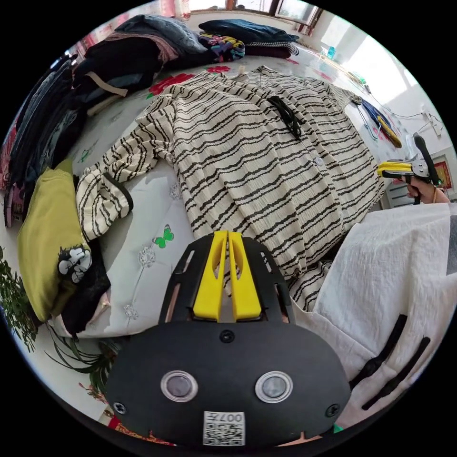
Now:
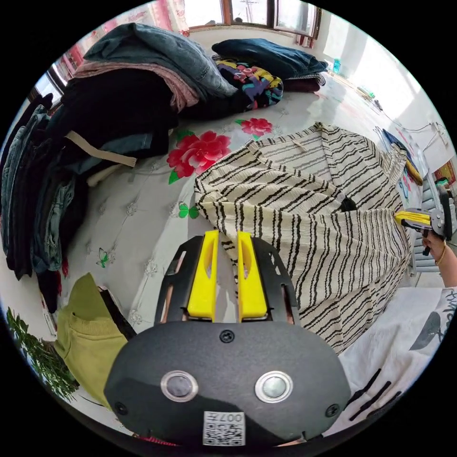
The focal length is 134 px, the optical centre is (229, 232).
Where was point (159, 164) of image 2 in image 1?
[142, 92]
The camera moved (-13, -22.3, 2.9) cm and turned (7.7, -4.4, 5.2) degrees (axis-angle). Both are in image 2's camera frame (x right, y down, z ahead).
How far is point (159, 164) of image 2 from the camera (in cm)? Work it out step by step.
Match in image 1: (142, 92)
Lens distortion: too large to triangulate
Depth by eye ≈ 27.3 cm
